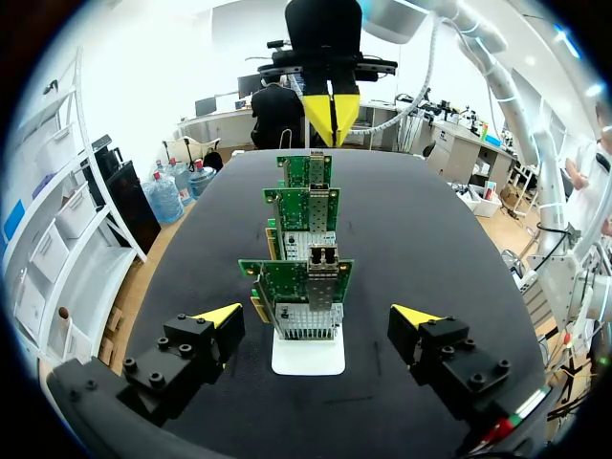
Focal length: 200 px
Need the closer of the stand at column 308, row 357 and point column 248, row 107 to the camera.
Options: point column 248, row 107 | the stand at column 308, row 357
the stand at column 308, row 357

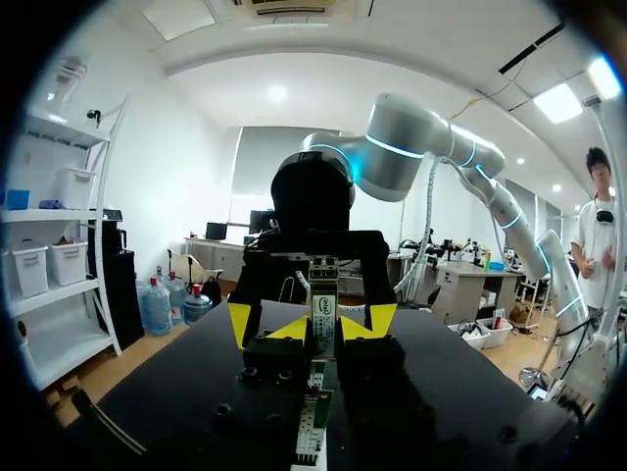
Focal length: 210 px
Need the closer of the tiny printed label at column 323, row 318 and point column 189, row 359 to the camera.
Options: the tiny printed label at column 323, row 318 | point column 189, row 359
the tiny printed label at column 323, row 318

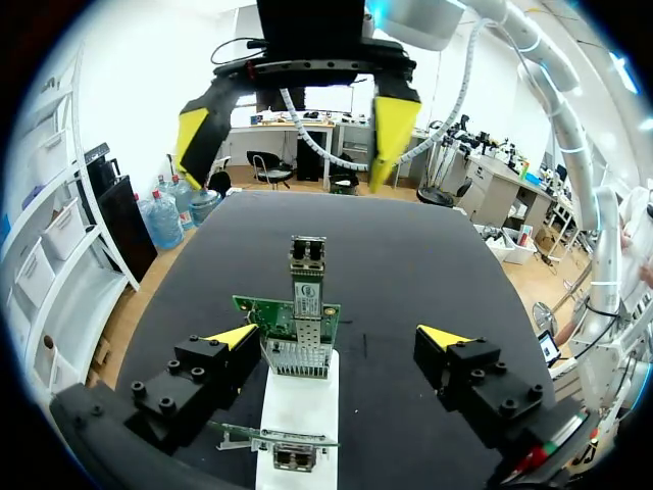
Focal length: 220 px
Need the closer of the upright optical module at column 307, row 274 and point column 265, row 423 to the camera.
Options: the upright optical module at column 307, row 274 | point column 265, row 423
the upright optical module at column 307, row 274

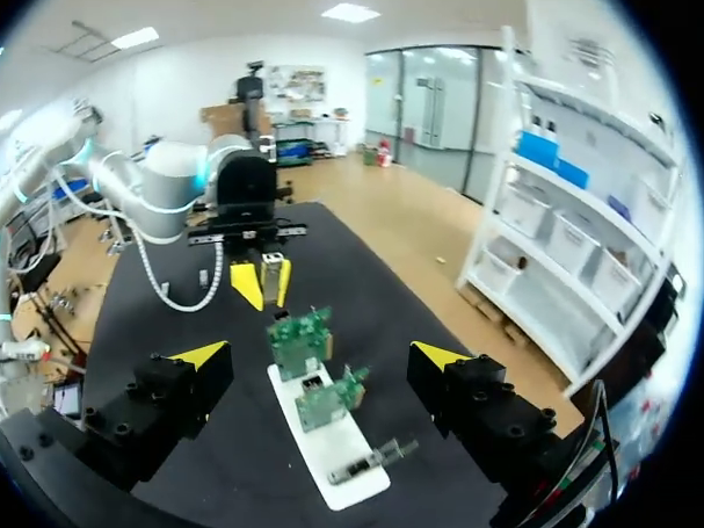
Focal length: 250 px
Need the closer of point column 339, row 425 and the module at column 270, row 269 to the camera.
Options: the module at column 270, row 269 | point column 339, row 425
the module at column 270, row 269

